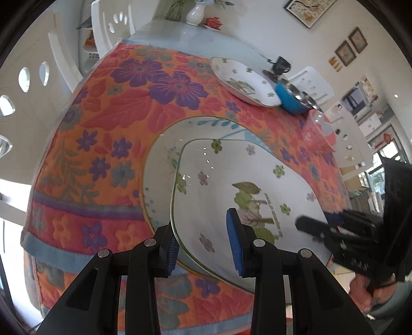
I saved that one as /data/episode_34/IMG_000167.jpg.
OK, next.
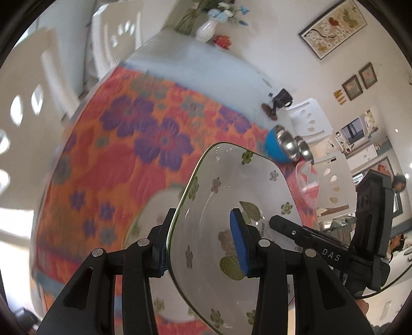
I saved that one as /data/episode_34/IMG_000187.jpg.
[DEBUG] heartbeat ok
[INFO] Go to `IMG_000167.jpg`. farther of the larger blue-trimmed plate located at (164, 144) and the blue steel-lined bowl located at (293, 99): blue steel-lined bowl
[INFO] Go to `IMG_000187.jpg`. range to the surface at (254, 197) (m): 0.169
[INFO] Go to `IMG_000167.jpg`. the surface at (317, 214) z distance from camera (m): 0.159
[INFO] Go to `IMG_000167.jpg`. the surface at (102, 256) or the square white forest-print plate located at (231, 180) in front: surface at (102, 256)
